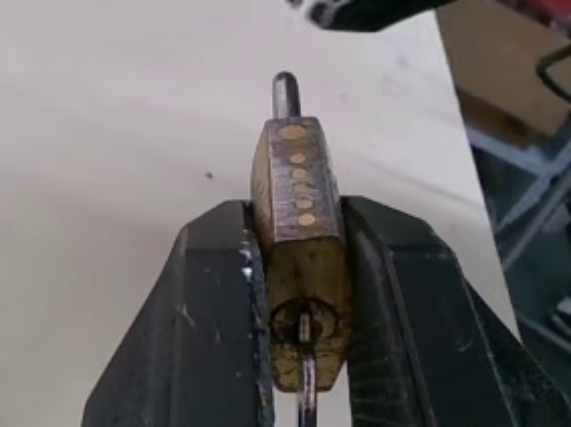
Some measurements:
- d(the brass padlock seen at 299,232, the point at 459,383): 2.7 cm
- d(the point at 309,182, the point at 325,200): 0.4 cm
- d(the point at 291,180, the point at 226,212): 0.9 cm
